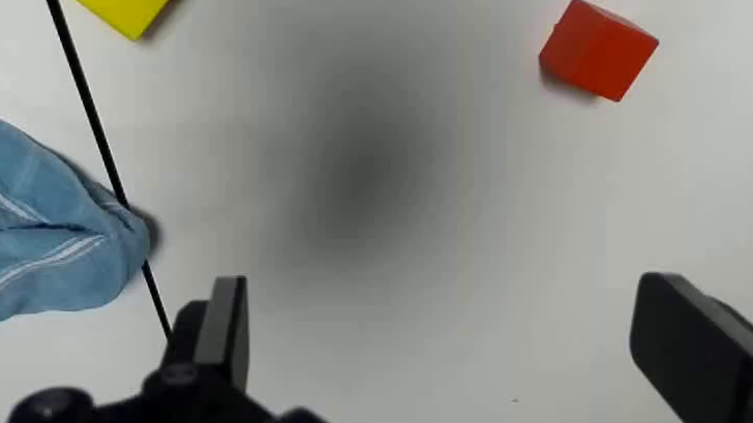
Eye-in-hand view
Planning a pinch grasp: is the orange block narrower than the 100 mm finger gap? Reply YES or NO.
YES
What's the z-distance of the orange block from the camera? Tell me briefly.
The orange block appears at a camera distance of 488 mm.
